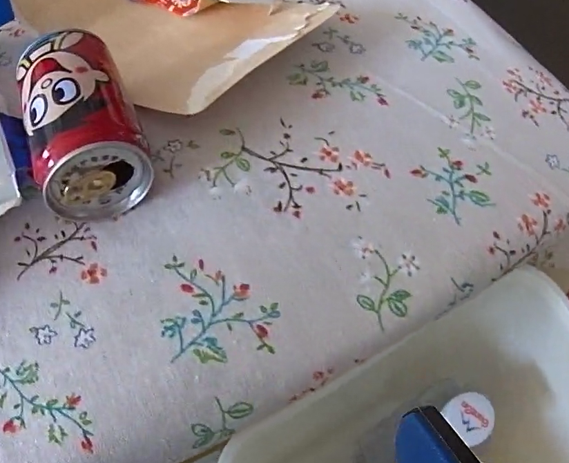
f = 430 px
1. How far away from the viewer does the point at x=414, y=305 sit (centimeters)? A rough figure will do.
Its depth is about 20 cm.
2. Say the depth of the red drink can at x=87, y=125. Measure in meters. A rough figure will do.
Looks like 0.18 m.
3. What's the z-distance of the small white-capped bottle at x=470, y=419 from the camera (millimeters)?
Somewhere near 259 mm.
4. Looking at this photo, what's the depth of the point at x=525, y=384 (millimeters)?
Maybe 307 mm.
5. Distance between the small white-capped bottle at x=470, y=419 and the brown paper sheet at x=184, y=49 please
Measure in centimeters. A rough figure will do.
Estimated: 27 cm.
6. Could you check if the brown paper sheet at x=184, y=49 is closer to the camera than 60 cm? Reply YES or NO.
YES
